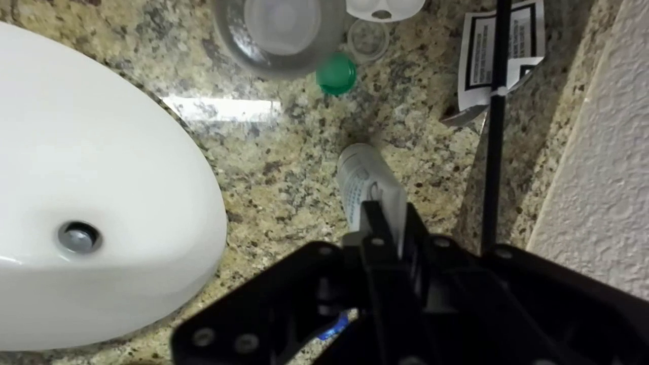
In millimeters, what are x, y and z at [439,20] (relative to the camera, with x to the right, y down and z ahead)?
(88, -125, 284)

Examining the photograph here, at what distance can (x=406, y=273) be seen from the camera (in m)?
0.102

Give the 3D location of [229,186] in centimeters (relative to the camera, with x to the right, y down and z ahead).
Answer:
(-8.3, 0.2, 32.8)

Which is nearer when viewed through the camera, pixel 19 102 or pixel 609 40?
pixel 609 40

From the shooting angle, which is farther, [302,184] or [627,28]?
[302,184]

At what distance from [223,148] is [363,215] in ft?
0.616

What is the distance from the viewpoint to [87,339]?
1.322ft

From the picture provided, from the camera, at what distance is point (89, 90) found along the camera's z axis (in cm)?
27.9

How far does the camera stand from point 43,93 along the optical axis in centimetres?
27.7

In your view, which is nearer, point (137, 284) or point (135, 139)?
point (135, 139)

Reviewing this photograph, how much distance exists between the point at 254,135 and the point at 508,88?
0.623 ft

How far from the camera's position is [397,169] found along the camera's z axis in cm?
34.0

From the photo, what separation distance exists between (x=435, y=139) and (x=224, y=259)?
230mm

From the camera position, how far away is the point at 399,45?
0.951ft

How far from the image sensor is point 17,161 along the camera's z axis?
30.1 cm

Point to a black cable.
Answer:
[496,167]

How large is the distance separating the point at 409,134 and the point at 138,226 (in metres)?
0.259

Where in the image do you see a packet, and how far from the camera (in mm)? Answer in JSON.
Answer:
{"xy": [478, 54], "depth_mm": 255}

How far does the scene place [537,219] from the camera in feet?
0.940
